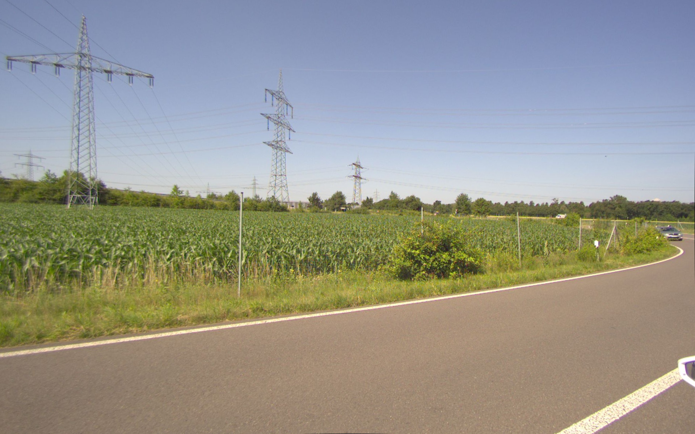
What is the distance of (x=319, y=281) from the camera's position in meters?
8.43

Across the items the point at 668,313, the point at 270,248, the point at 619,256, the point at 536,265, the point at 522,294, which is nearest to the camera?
the point at 668,313

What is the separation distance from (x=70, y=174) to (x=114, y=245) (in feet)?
289

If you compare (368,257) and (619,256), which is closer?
(368,257)

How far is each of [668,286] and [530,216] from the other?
7656cm

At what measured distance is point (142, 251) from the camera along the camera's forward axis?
31.5ft

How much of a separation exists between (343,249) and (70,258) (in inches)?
305

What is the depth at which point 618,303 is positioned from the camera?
686 cm

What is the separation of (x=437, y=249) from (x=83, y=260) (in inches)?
355

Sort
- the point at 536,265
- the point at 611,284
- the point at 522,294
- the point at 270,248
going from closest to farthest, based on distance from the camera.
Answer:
the point at 522,294 → the point at 611,284 → the point at 270,248 → the point at 536,265

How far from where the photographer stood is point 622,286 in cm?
870

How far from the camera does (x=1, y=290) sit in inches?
315

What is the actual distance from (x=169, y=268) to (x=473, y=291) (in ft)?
24.2

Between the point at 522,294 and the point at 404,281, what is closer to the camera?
the point at 522,294

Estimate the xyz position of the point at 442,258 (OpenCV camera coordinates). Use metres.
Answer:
(2.44, 0.99, 9.47)

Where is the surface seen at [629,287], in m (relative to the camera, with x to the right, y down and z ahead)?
(6.76, 1.59, 8.63)

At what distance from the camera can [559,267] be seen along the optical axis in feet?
38.8

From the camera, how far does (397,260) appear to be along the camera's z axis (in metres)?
8.93

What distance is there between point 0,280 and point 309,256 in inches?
315

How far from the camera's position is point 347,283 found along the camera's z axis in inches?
333

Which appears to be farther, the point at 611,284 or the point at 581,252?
the point at 581,252

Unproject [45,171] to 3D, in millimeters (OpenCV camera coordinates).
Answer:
(-65244, -10010, 76431)

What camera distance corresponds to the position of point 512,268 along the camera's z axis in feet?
37.9
